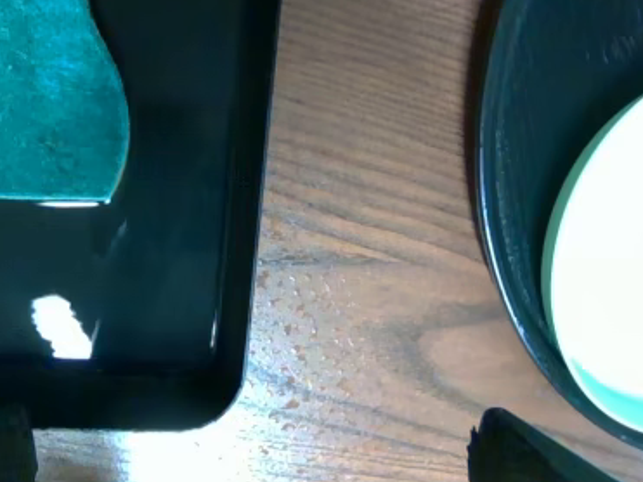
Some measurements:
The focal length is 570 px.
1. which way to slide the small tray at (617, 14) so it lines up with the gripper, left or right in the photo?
left
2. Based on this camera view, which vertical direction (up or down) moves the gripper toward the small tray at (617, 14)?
up
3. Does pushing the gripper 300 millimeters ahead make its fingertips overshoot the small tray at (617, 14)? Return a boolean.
true
